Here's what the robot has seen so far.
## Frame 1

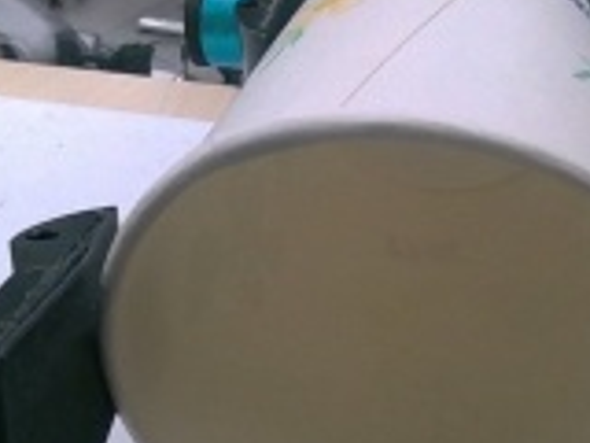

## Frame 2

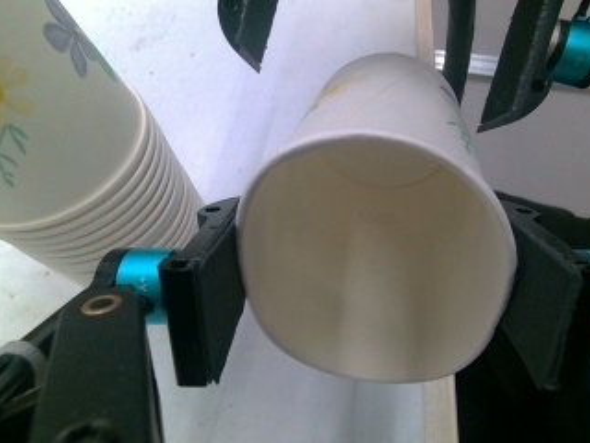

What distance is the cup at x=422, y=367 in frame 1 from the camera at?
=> That's 8.2 centimetres.
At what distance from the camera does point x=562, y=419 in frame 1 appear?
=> Around 8.1 centimetres.
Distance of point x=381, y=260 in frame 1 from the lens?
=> Roughly 7.8 centimetres from the viewpoint.
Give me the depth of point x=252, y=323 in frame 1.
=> It's 8.4 centimetres away.
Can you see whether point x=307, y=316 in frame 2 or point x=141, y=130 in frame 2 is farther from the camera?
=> Point x=141, y=130 in frame 2 is the farther one.
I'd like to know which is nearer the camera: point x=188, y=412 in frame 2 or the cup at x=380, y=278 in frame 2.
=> Going with the cup at x=380, y=278 in frame 2.
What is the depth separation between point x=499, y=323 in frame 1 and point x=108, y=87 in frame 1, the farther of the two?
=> 45.6 centimetres more distance.
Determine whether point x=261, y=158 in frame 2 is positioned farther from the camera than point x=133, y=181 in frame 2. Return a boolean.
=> True
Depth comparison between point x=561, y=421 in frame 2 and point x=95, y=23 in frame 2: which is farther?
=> Probably point x=95, y=23 in frame 2.
